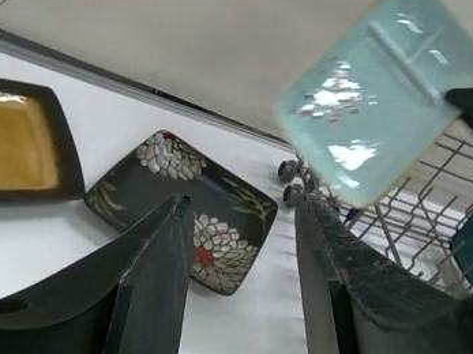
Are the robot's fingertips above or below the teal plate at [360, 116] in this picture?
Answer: below
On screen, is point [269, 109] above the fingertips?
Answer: yes
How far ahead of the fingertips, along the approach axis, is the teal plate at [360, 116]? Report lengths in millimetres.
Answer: 250
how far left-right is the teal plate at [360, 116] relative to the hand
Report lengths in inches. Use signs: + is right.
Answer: +3.8
